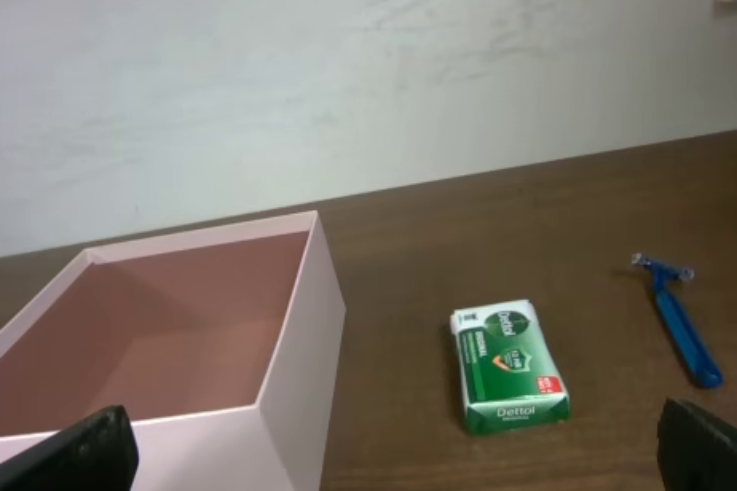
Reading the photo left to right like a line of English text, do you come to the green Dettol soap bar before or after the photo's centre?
after
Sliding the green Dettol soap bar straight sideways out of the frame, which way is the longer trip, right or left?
left
